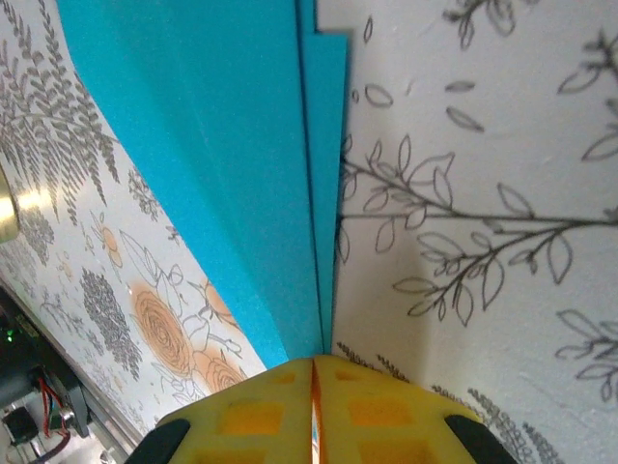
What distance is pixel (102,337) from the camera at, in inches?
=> Approx. 8.3in.
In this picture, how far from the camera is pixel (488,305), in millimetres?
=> Approx. 60mm.
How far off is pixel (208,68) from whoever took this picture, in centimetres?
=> Approx. 7.2cm.
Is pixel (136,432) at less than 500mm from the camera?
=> Yes.
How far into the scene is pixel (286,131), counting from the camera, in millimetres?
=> Approx. 70mm.
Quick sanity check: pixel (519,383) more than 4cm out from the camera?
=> Yes.
